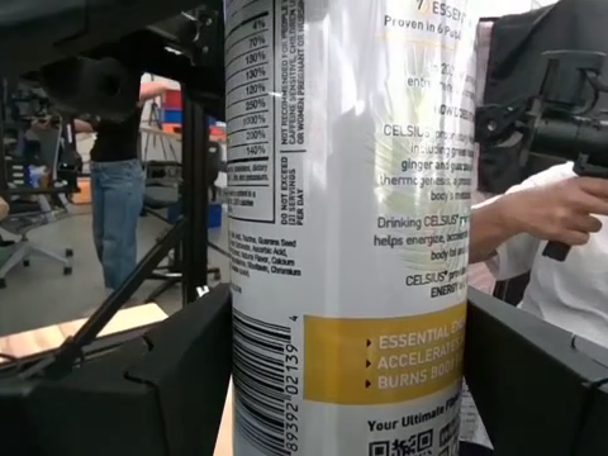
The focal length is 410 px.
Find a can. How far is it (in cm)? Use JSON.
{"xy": [351, 82], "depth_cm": 7.5}
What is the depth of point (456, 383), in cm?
8.6
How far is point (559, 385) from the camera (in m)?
0.065
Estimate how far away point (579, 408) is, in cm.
6.1
